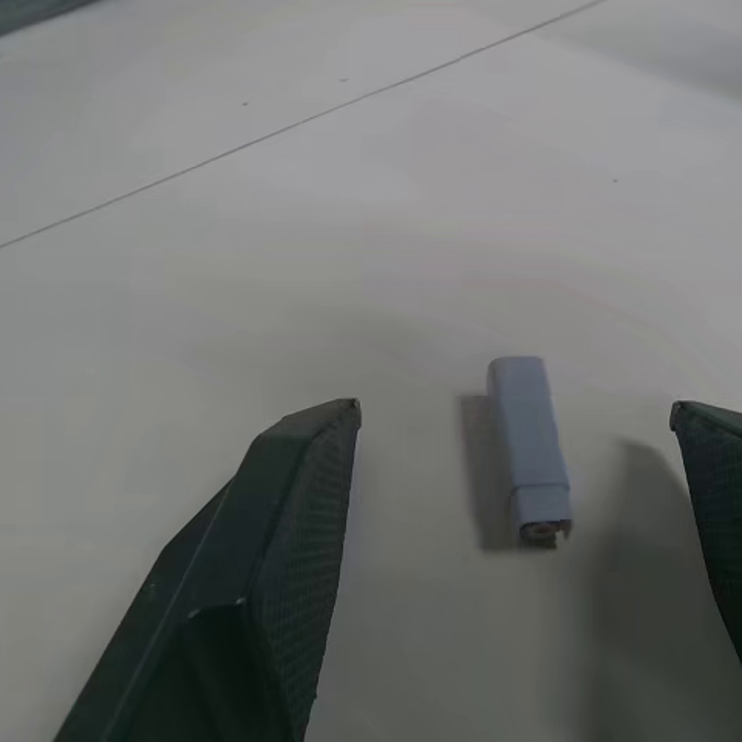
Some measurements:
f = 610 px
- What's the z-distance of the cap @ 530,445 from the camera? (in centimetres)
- 9.7 centimetres or so.
